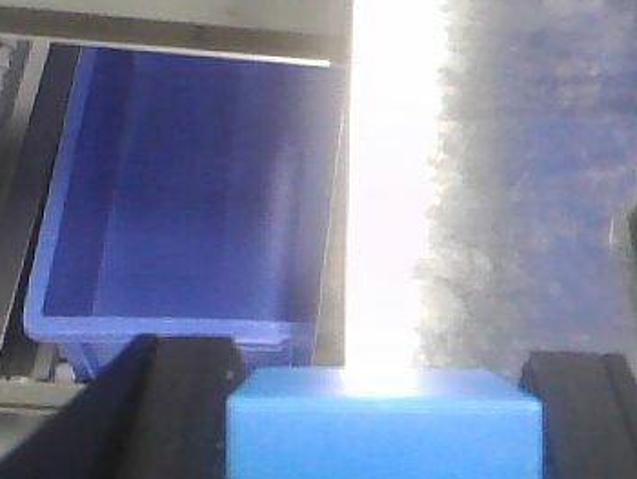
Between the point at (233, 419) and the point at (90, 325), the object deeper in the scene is the point at (90, 325).
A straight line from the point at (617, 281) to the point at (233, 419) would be 332 millimetres long.
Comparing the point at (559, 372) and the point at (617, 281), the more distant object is the point at (617, 281).
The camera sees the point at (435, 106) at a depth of 459 millimetres.
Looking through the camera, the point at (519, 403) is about 95 millimetres away.
